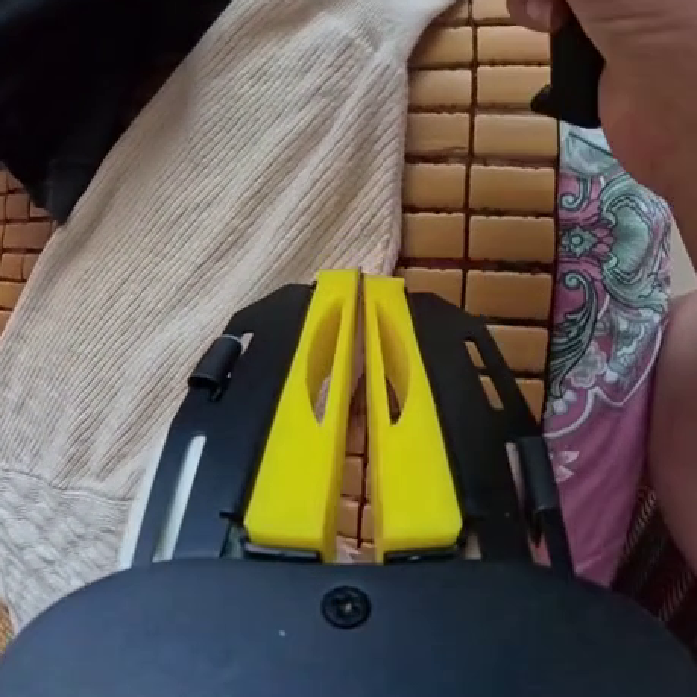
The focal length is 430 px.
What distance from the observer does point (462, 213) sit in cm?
18.3

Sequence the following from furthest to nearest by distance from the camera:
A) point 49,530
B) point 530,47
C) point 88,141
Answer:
point 49,530
point 88,141
point 530,47

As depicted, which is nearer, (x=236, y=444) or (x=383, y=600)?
(x=383, y=600)

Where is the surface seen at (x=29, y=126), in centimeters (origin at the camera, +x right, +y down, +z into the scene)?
(-19.0, -11.9, 18.7)

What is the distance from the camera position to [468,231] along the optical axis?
0.602 feet

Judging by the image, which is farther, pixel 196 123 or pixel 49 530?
pixel 49 530

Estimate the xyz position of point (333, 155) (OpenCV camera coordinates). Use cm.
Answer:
(-0.8, -8.8, 18.5)

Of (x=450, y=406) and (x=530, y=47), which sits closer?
(x=450, y=406)

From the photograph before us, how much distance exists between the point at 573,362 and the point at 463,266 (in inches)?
2.69

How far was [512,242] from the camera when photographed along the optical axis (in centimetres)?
17.9

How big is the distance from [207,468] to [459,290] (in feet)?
0.48

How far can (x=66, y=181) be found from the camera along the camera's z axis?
0.712ft

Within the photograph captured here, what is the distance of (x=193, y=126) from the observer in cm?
20.2

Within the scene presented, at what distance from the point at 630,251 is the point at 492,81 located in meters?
0.10

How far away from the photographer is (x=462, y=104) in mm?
172

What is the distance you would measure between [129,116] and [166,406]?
0.576 feet

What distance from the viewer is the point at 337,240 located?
0.19 meters

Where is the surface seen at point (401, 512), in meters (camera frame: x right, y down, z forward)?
(0.008, 0.027, 0.069)

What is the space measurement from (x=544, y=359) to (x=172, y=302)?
0.19 meters

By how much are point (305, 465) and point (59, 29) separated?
0.23m

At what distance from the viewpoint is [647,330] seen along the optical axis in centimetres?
18.7

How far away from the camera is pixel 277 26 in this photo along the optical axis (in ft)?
0.60

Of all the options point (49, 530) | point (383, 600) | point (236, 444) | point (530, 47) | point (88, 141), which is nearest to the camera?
point (383, 600)
